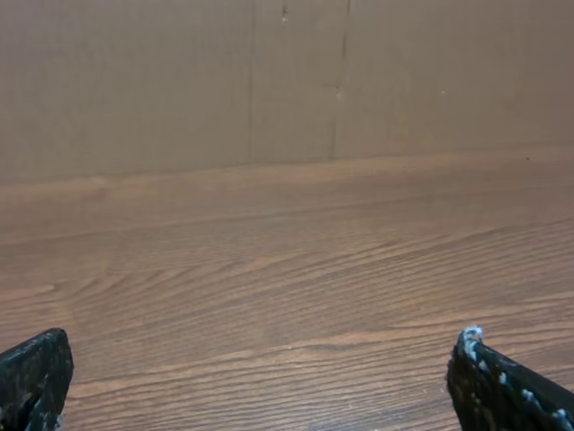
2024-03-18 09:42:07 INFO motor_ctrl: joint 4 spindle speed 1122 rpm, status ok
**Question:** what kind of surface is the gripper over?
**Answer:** a brown wood-grain tabletop

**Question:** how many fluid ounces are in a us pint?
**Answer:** there are 16 us fluid ounces in a us pint.

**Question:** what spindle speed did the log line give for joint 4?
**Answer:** 1122 rpm

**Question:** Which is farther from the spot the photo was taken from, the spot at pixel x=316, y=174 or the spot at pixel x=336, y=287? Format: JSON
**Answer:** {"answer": "spot at pixel x=316, y=174"}

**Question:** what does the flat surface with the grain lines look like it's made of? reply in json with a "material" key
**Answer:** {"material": "wood"}

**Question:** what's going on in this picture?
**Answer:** a mostly empty wood-grain surface with a plain brown panel behind it, and two dark, speckled gripper fingertips poking in at the bottom corners.

